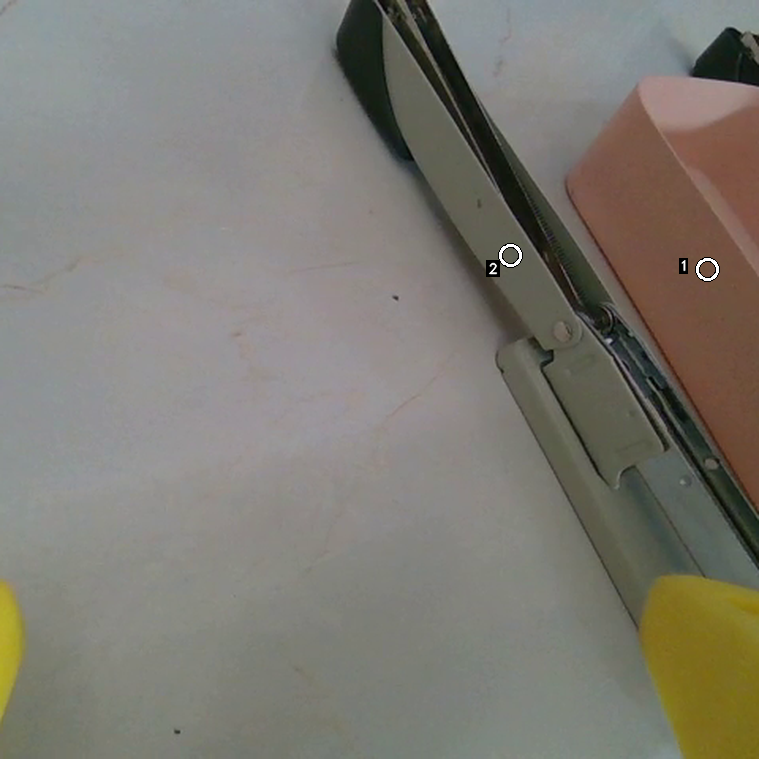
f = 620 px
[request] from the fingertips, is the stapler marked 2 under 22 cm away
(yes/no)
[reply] yes
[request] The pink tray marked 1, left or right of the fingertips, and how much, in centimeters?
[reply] 12.7 cm to the right
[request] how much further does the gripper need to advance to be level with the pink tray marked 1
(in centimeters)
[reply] 13.4 cm
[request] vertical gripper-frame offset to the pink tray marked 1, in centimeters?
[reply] 1.5 cm up
